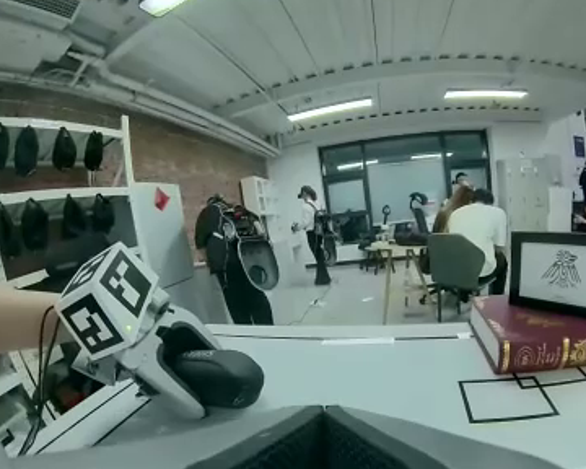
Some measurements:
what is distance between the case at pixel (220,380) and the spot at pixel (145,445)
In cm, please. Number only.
12

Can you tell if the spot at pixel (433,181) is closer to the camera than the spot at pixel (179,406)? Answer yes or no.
no

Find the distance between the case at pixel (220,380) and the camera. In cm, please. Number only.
23

